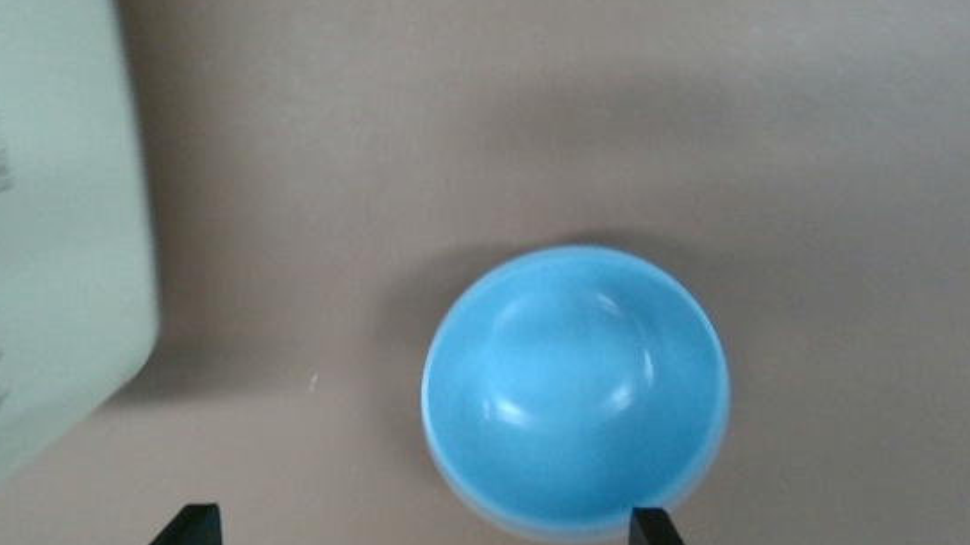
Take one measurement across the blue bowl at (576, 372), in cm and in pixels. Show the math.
True span ~ 14.2 cm
Opposite edges: (422, 394), (727, 394)
Span in the image = 727 - 422 = 305 px
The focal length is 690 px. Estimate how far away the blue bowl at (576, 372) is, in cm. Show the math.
Distance from the camera = focal length * true span / span in the image = 690 * 14.2 / 305 = 32.1 cm
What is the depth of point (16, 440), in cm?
22.6
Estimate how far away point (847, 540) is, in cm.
38.2
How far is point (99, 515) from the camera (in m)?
0.38
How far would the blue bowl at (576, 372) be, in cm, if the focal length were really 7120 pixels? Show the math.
Distance from the camera = focal length * true span / span in the image = 7120 * 14.2 / 305 = 331.5 cm
